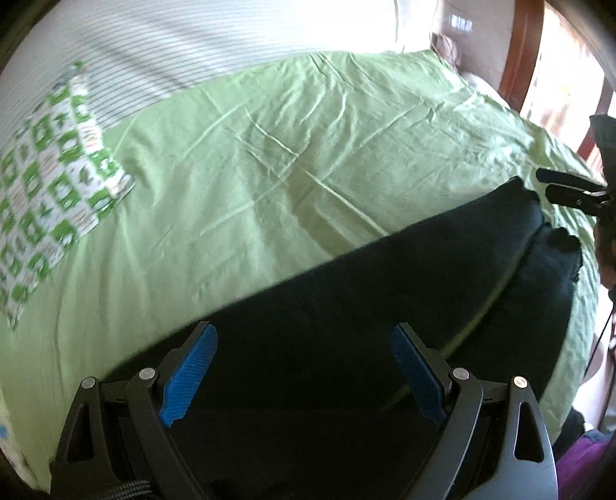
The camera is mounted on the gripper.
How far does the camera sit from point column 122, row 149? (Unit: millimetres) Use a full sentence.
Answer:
Point column 122, row 149 appears at a camera distance of 242 mm.
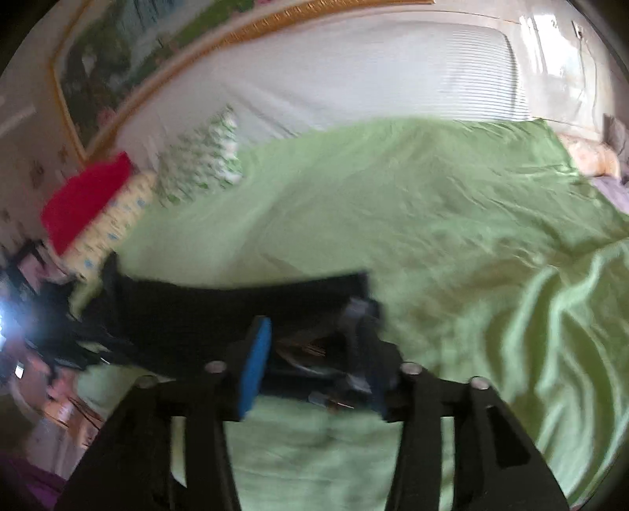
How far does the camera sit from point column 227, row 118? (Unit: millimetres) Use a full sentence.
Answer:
Point column 227, row 118 appears at a camera distance of 568 mm.
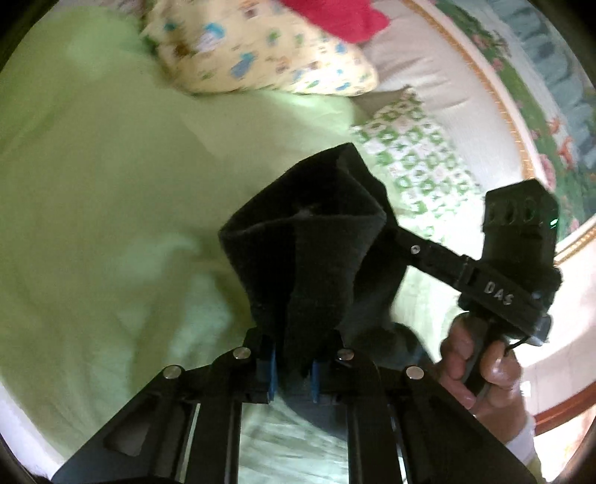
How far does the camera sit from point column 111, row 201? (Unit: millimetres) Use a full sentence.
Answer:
Point column 111, row 201 appears at a camera distance of 101 mm.
